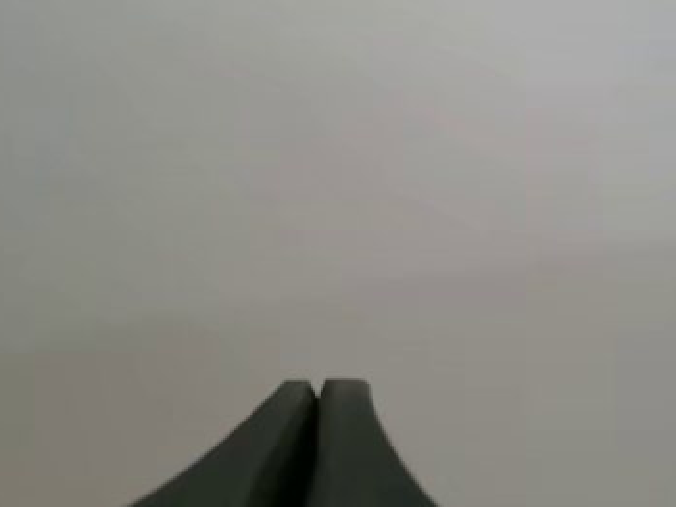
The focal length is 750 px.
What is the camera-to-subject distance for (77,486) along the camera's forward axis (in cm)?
44.1

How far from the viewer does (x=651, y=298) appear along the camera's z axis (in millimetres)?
433

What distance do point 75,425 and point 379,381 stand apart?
0.172 m

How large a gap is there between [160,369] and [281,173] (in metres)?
0.130

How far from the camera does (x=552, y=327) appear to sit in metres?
0.435

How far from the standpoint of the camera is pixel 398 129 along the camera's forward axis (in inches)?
16.59

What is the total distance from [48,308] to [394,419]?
0.204 meters

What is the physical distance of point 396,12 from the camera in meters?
0.415

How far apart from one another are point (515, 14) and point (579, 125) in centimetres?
7.5

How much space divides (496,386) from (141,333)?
20.6 cm

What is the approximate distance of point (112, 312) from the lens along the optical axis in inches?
16.95

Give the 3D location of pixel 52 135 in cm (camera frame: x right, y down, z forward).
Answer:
(-15.6, -6.5, 42.0)

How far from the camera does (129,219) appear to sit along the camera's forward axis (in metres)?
0.425

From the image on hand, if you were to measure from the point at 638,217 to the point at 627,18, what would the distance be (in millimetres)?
118

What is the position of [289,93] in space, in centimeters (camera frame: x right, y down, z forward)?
(-2.7, -9.1, 41.9)

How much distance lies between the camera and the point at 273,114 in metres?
0.420

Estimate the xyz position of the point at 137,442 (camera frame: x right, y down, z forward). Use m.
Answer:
(-0.112, 0.106, 0.438)

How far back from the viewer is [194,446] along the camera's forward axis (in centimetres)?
43.9
